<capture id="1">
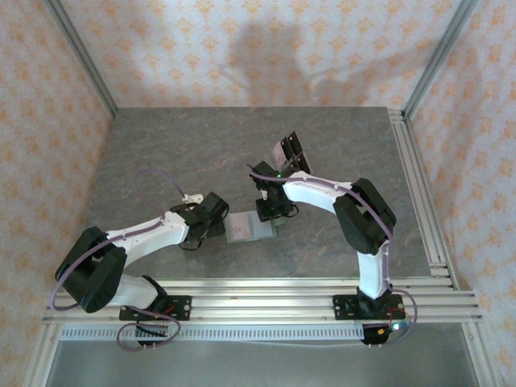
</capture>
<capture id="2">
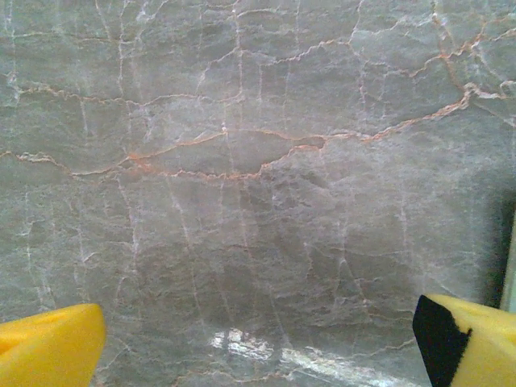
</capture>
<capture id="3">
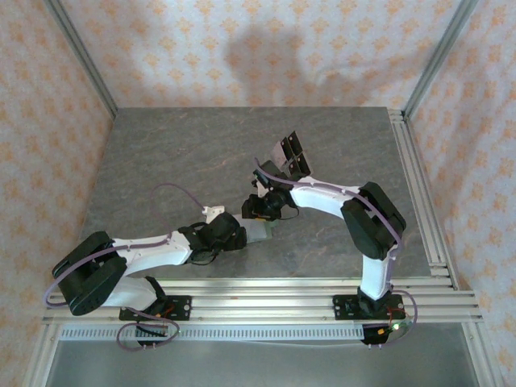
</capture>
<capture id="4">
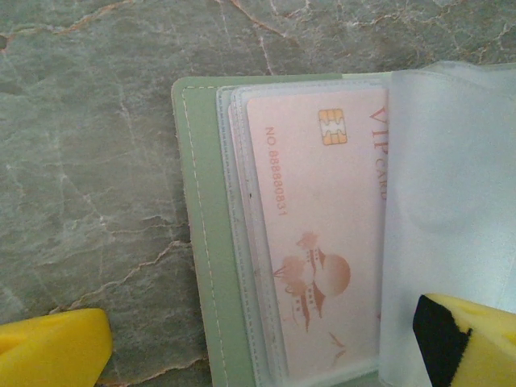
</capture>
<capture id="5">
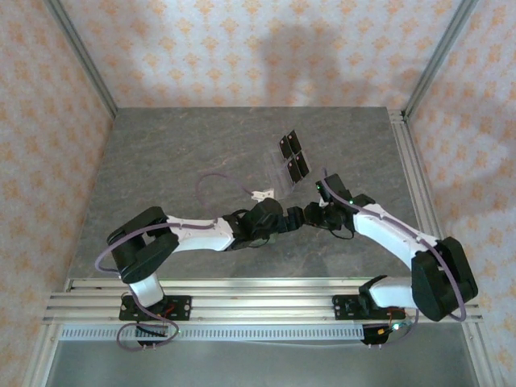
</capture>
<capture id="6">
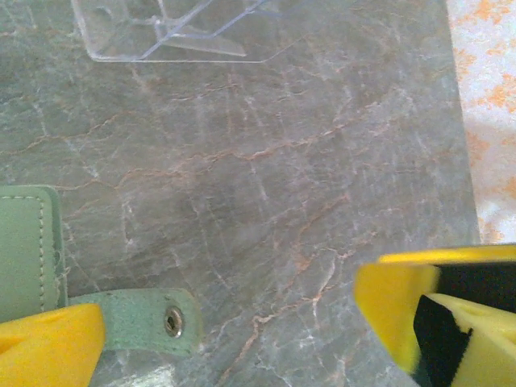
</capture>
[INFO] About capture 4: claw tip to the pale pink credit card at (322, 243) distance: 0.029 meters
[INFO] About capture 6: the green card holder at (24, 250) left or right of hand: left
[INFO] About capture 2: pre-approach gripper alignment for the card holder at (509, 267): right 0.089 meters, up 0.000 meters
